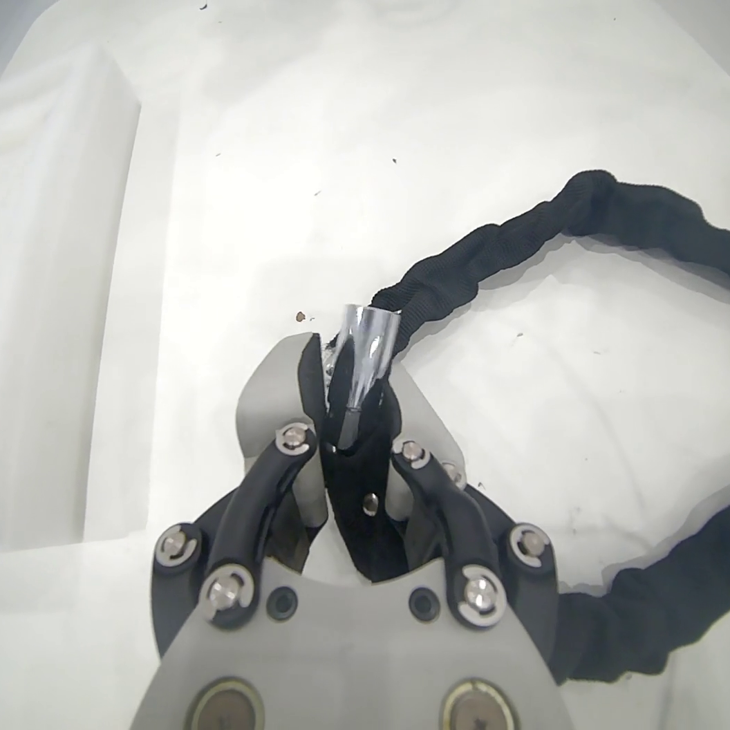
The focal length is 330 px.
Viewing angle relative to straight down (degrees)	20 deg
